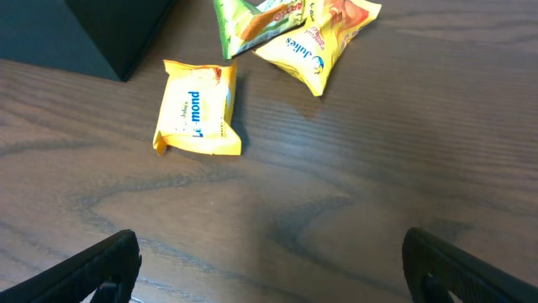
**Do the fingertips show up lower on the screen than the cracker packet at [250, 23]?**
Yes.

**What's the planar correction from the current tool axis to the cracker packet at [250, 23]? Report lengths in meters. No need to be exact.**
It's 0.01 meters left and 0.07 meters up in the gripper's frame.

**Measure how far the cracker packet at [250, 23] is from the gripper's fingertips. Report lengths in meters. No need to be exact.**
About 0.19 meters from the cracker packet at [250, 23].

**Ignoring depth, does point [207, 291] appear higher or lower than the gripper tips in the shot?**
Point [207, 291] is lower in the shot.

